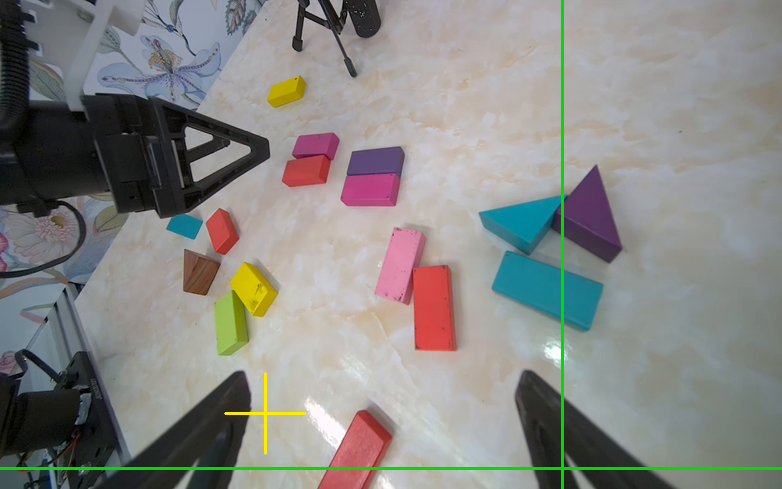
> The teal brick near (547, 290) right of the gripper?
yes
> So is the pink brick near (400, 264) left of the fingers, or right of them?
right
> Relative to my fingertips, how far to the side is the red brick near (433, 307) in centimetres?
3.9 cm right
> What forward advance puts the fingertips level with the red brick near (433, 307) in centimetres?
approximately 10.6 cm
